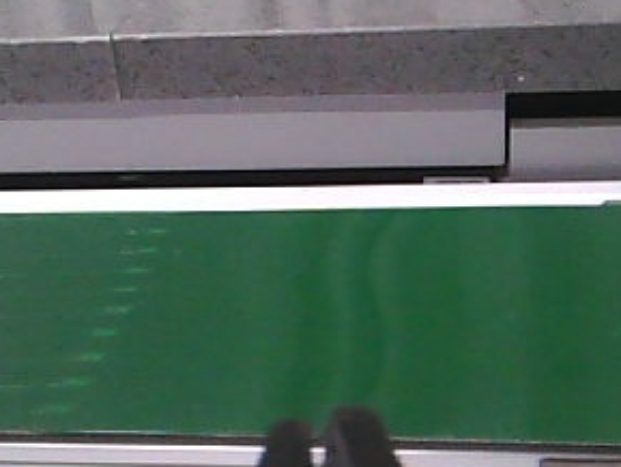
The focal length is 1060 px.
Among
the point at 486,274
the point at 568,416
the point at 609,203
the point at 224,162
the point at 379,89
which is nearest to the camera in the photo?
the point at 568,416

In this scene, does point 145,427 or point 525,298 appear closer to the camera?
point 145,427

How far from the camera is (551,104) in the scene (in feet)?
1.983

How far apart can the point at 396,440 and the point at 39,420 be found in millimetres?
110

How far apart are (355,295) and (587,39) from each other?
0.846 ft

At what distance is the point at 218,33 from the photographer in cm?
58.9

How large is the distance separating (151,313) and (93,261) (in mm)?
50

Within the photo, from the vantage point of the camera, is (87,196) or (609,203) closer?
(609,203)

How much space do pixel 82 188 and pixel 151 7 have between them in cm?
12.0

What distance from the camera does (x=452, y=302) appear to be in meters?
0.368

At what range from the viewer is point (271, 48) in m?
0.586

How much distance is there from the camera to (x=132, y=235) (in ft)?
1.409

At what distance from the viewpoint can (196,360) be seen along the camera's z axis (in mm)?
348

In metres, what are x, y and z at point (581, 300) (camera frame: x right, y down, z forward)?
(0.093, 0.023, 0.363)

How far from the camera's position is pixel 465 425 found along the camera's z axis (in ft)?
1.012

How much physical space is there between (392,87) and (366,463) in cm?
50.1

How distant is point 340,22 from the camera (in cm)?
59.4

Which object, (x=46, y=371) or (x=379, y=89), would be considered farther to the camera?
(x=379, y=89)

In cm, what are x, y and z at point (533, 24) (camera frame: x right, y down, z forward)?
(12.0, -11.2, 56.4)

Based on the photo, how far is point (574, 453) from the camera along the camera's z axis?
0.297 m

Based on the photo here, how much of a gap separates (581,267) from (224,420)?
0.476 feet

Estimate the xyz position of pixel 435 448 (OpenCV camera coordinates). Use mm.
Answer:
(35, 61, 303)

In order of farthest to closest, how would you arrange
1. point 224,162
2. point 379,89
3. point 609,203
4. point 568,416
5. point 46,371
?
point 224,162 > point 379,89 > point 609,203 > point 46,371 > point 568,416
